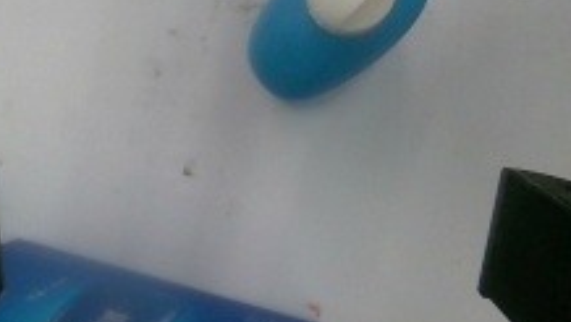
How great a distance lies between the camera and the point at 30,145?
16.51 inches

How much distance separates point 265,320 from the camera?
397mm

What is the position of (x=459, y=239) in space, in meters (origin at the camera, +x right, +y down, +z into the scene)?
(0.115, 0.053, 0.410)

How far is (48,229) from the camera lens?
42.3 centimetres

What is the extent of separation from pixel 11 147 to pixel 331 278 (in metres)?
0.264

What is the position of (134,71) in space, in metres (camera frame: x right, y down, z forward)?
(-0.112, -0.066, 0.412)

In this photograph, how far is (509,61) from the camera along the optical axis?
1.314 ft

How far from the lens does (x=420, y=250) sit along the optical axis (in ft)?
1.350

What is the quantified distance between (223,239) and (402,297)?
13.0cm

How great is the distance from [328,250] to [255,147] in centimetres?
8.9

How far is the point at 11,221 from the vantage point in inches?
16.71

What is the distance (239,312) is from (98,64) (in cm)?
21.0

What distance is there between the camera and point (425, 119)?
40.5 centimetres

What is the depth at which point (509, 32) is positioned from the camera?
39.9cm
